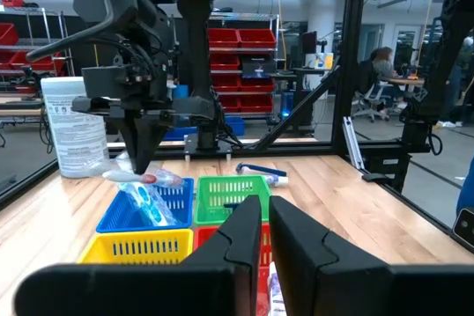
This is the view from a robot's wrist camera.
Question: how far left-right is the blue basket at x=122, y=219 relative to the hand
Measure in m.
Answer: 0.171 left

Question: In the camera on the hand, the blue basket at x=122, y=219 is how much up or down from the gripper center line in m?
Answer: 0.152 down

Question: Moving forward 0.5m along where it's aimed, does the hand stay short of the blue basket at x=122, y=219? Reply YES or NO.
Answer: NO.

